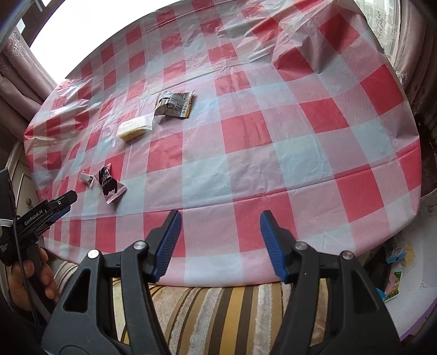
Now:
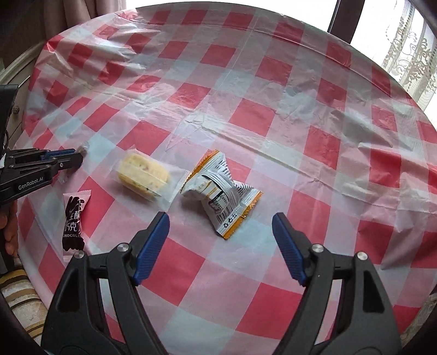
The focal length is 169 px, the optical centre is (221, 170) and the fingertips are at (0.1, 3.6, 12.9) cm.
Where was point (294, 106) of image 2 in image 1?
[193, 49]
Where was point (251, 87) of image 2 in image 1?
[165, 60]
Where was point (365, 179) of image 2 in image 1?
[259, 45]
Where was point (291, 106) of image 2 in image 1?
[191, 50]
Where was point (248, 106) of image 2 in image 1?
[169, 69]
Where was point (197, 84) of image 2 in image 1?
[136, 83]
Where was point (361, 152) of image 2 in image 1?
[248, 37]
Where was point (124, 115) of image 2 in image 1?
[107, 126]
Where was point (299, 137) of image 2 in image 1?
[204, 59]
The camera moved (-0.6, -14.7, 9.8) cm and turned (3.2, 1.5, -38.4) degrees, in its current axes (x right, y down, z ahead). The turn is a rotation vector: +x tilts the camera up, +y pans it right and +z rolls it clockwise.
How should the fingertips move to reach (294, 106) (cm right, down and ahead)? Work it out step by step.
Same point in image 1: (193, 49)
Lens distortion: too large to triangulate
Estimated depth ~ 23.4 cm
Right of the camera ~ 11.5 cm
Down from the camera ~ -10.1 cm
From the fingertips = (right, down, depth) - fingertips = (11.5, -10.1, 23.4) - (0.1, 3.6, 12.9) = (11.4, -13.7, 10.5) cm
Would closing now pinch that exact spot? no
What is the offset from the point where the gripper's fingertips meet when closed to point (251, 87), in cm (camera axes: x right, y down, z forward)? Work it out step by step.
Same point in image 1: (165, 60)
Lens distortion: too large to triangulate
Estimated depth ~ 25.1 cm
Right of the camera ~ 5.0 cm
Down from the camera ~ -13.6 cm
From the fingertips = (right, down, depth) - fingertips = (5.0, -13.6, 25.1) - (0.1, 3.6, 12.9) = (4.9, -17.2, 12.2) cm
Would closing now pinch that exact spot? no
